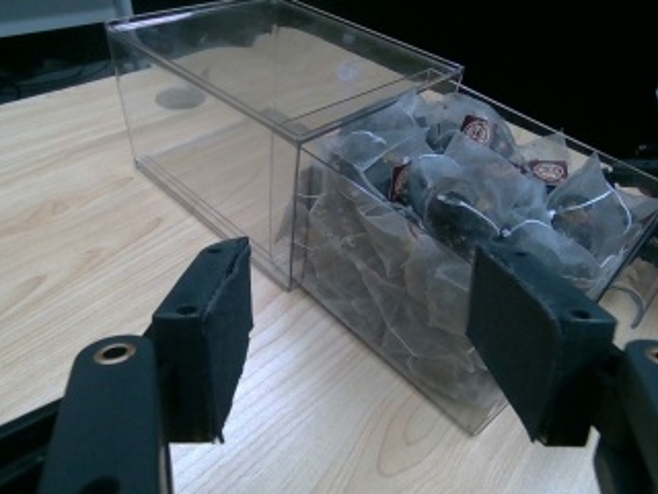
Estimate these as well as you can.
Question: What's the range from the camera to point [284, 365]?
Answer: 247 millimetres

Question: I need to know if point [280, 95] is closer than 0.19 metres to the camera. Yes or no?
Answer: No

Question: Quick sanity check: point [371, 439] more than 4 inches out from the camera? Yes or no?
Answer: Yes

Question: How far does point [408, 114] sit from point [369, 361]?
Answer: 142 millimetres

